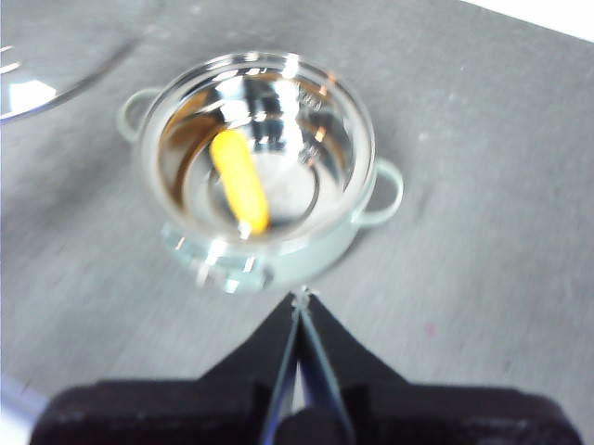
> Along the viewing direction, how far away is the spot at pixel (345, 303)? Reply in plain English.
Around 49.2cm.
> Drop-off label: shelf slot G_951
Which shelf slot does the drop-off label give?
G_951
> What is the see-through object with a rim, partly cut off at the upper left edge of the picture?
It looks like a glass lid
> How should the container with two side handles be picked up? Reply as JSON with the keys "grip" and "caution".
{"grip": "hold it by a side handle or pinch the rim", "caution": "keep it level so that what is inside does not roll out"}
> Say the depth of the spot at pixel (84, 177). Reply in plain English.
I'd say 55.6cm.
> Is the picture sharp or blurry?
It is somewhat blurry overall, with soft edges on most things.
